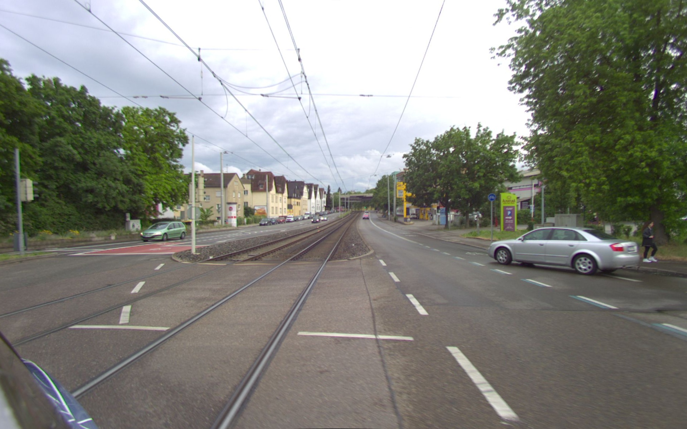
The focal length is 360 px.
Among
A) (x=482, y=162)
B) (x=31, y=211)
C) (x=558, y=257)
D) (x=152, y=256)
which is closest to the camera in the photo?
(x=558, y=257)

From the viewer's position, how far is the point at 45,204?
27099 millimetres

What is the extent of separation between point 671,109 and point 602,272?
8522 mm

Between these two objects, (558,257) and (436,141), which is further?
(436,141)

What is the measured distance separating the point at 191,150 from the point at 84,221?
22.5 m

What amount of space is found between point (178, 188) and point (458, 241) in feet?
106

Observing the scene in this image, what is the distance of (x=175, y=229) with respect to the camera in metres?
29.5

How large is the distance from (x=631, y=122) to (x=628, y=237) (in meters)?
5.92

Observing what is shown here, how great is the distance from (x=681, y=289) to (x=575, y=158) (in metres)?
7.24

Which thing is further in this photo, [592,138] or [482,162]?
[482,162]

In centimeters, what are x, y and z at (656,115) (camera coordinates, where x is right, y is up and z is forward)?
(1315, 394, 1475)

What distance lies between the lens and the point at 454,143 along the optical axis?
40.9 m

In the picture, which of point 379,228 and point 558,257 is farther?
point 379,228

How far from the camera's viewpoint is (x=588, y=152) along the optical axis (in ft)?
45.7

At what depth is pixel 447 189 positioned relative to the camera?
4143 cm

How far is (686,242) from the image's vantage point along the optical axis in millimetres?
14492

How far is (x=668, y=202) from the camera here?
14.1 metres

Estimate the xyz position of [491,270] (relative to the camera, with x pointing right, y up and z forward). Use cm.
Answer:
(441, -160, 1028)

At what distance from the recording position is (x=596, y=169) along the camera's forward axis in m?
14.0

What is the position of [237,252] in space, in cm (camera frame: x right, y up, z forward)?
(-491, -186, 1738)

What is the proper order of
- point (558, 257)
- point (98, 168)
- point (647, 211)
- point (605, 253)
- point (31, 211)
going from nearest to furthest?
1. point (605, 253)
2. point (558, 257)
3. point (647, 211)
4. point (31, 211)
5. point (98, 168)

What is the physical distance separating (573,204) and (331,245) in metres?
20.6

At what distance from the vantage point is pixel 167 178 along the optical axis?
40627 mm
